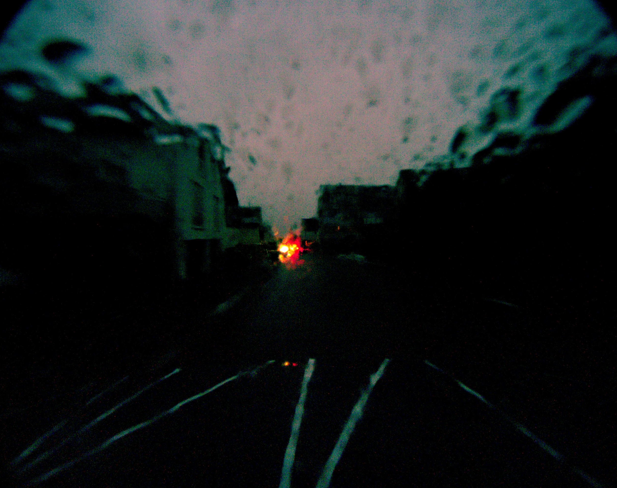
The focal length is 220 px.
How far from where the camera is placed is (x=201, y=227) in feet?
40.5

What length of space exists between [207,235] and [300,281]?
21.1ft

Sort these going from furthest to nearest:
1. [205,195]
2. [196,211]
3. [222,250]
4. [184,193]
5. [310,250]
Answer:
[310,250], [222,250], [205,195], [196,211], [184,193]

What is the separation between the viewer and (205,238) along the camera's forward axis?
12602 mm

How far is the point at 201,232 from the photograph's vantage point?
39.1 feet

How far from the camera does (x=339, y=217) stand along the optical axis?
1750 inches

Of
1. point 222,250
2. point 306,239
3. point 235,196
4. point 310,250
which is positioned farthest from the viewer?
point 306,239

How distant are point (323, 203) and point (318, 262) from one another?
80.1 feet

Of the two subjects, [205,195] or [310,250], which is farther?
[310,250]

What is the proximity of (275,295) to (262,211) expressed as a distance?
153 ft

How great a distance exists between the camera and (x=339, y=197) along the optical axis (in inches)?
1741

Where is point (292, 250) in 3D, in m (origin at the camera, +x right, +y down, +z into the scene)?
(-3.96, 1.67, 55.51)

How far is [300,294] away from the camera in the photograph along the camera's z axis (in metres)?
7.75

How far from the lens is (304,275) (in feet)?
40.2

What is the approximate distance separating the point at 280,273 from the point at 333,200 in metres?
33.0

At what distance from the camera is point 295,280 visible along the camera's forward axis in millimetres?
10909

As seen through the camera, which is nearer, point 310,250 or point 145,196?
point 145,196

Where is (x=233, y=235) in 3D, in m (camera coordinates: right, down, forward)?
(-8.47, -0.97, 25.35)

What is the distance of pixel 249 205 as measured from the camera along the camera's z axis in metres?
52.8

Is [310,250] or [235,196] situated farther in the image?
[310,250]

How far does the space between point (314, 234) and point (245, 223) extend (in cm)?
2817

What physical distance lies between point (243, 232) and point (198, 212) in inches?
1467

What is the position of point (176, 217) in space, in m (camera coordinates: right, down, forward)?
(-5.33, -1.05, 9.08)
